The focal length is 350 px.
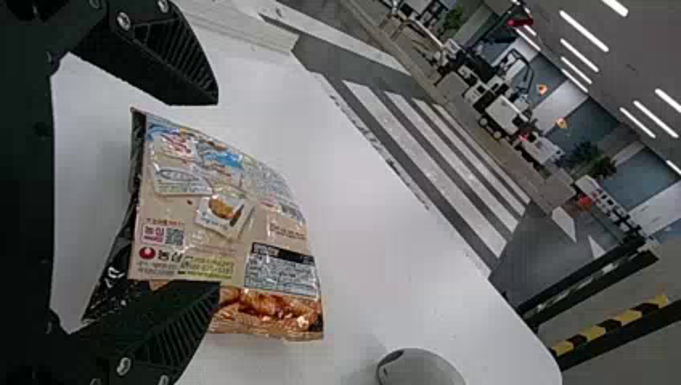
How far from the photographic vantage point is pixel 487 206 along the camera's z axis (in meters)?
3.826

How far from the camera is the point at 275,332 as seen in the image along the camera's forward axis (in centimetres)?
25.4

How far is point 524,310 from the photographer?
243.4 centimetres

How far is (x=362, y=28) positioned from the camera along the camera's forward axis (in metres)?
6.673

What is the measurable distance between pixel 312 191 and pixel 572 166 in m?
15.093

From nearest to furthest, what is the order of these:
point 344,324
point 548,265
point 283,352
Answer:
1. point 283,352
2. point 344,324
3. point 548,265

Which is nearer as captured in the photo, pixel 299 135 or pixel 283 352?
pixel 283 352

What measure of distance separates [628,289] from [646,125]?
1007.7 cm

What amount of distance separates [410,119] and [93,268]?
164.78 inches

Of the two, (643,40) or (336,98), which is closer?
(336,98)

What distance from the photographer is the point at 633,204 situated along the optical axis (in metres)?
12.181

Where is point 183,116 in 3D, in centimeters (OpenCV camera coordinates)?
(-18.7, -8.6, 40.1)

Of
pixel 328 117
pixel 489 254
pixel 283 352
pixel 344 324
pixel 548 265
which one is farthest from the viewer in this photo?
pixel 548 265

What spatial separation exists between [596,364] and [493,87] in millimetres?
8463

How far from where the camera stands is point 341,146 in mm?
611

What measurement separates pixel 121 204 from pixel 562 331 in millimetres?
2595

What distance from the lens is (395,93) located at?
4681 millimetres

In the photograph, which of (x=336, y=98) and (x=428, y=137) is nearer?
(x=336, y=98)

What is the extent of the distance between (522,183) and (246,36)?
20.798 ft

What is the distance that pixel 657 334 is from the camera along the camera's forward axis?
69.46 inches

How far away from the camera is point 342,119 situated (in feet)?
2.293

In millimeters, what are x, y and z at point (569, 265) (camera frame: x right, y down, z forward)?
(2857, 955, 4429)

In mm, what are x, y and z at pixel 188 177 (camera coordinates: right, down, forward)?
(-113, -10, 251)
